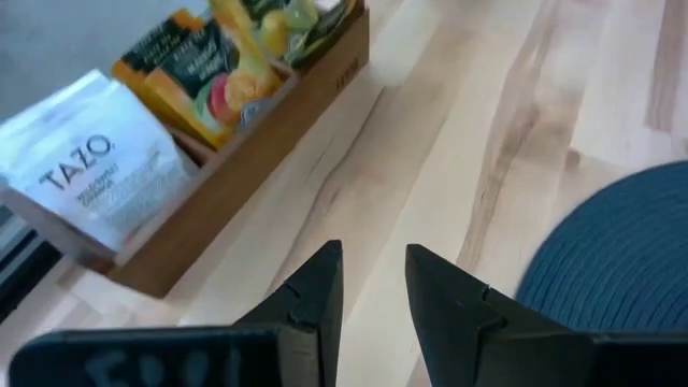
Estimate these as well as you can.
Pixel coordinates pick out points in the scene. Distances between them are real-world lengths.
Point 459,264 and point 650,277 are 11 centimetres apart.
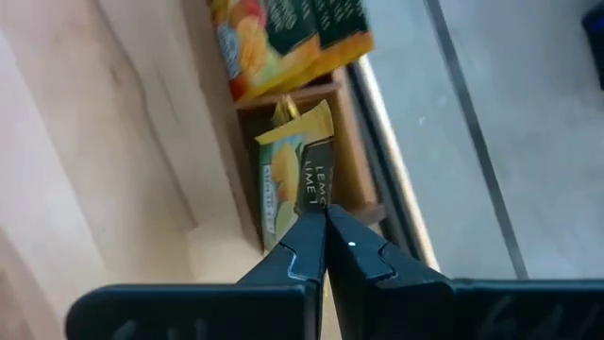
Point 483,28 and point 404,14 are 49 centimetres apart.
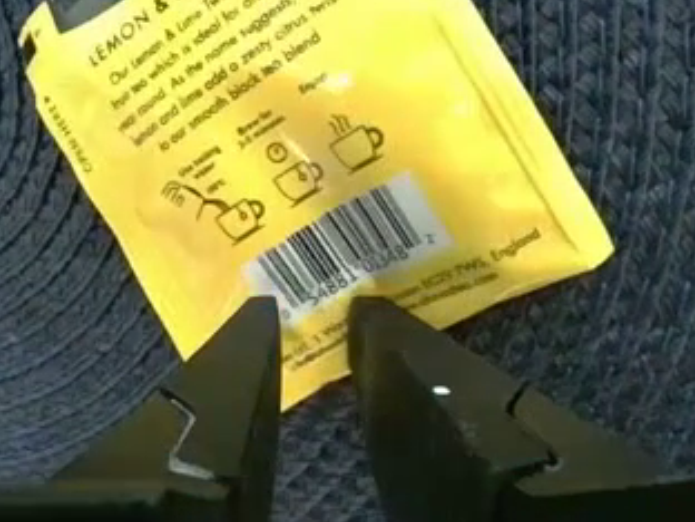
The yellow tea packet near 290,105 and the barcode near 326,293 are 3 centimetres apart.
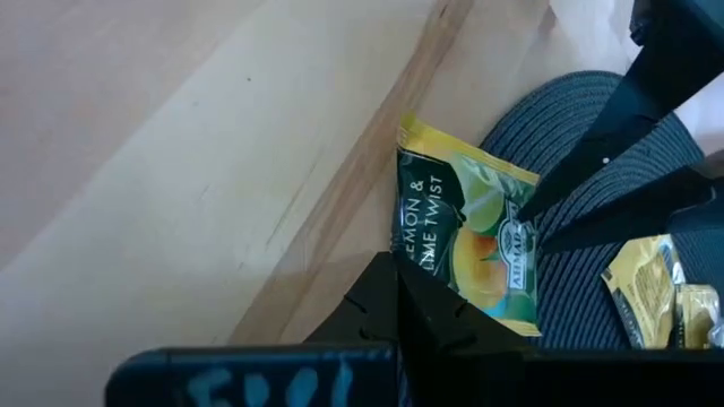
The wooden table near 171,148 and point 532,164 are 13 centimetres apart.
